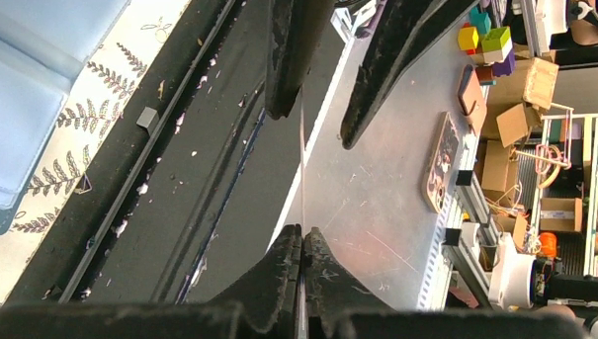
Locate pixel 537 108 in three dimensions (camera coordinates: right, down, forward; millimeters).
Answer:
(1739, -447, 3059)

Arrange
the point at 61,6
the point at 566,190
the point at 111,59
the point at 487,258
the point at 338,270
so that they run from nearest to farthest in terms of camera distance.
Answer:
the point at 338,270, the point at 61,6, the point at 111,59, the point at 487,258, the point at 566,190

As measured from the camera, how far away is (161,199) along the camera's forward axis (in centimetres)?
26.4

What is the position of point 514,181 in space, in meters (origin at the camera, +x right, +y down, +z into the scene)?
(1.782, 0.099, 3.458)

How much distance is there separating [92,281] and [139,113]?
9.9cm

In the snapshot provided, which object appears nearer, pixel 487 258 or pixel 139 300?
pixel 139 300

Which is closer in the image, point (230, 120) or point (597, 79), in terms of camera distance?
point (230, 120)

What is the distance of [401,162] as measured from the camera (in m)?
0.54

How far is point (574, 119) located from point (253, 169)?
170.05 inches

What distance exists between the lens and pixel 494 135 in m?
3.25

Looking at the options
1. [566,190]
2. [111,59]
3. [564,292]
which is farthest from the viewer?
[566,190]

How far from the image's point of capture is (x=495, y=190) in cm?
337.0

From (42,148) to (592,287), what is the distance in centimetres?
111.0

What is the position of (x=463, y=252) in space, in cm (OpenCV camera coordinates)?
(27.1, 13.7, 69.0)

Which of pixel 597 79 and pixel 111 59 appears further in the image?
pixel 597 79

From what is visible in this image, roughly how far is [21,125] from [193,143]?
106 mm

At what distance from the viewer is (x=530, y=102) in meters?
2.95

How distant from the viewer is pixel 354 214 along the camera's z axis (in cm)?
44.9

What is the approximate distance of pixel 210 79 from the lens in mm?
293

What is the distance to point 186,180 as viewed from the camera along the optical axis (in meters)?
0.28

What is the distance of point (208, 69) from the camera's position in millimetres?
293

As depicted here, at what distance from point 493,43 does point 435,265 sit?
0.39 metres

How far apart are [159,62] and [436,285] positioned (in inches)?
21.61
